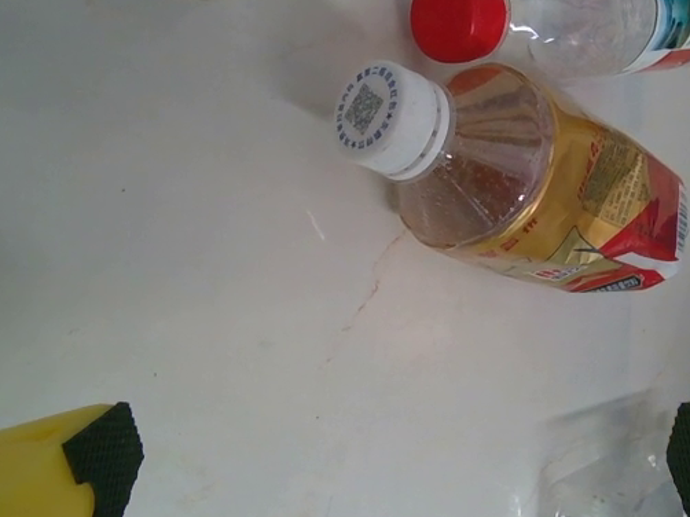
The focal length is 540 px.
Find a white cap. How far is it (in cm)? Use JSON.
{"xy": [392, 112], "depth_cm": 14.1}
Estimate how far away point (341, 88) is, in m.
0.18
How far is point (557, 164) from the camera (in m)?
0.16
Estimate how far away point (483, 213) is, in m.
0.17
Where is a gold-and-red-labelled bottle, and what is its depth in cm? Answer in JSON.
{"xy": [517, 184], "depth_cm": 16.2}
